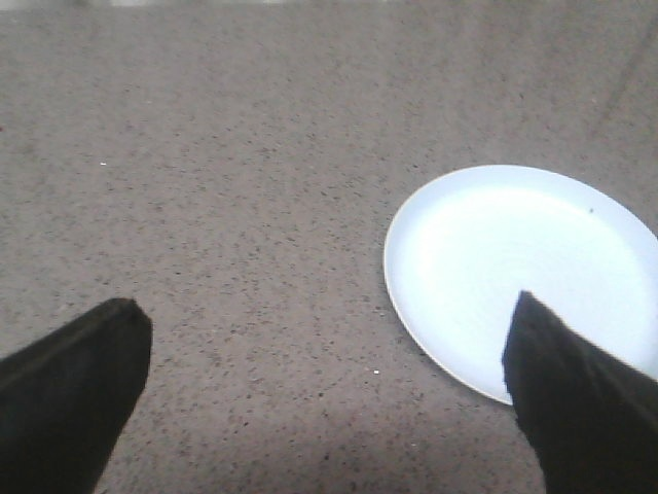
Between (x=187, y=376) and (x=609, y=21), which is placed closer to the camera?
(x=187, y=376)

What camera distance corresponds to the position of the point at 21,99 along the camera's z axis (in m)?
0.463

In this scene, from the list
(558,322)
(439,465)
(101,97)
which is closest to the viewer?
(558,322)

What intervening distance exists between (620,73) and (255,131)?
35.3 centimetres

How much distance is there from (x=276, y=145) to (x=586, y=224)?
9.74 inches

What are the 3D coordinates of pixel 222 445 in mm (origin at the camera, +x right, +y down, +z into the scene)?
(-58, 119, 273)

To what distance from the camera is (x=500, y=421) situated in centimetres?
28.2

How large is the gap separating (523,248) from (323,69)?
261 millimetres

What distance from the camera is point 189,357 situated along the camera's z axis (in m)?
0.304

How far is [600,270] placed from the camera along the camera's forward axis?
34.4 cm

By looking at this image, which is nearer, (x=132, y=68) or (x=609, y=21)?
(x=132, y=68)

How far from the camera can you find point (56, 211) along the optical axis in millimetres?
377

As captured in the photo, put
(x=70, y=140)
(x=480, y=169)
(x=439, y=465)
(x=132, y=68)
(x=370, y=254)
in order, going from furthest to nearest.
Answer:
1. (x=132, y=68)
2. (x=70, y=140)
3. (x=480, y=169)
4. (x=370, y=254)
5. (x=439, y=465)

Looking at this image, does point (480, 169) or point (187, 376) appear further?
point (480, 169)

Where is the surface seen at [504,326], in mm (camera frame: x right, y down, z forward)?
(109, 64, 318)

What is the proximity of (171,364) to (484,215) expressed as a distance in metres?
0.240

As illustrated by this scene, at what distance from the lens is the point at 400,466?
26.7cm

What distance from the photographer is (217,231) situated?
1.200ft

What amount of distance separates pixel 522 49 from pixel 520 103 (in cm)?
9.1

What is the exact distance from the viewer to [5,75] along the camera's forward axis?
0.487 metres

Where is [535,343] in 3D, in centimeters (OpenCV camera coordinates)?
(3.6, 2.1, 9.0)

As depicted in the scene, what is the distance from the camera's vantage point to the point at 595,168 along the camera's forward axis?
1.341ft

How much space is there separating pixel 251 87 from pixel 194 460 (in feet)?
1.072
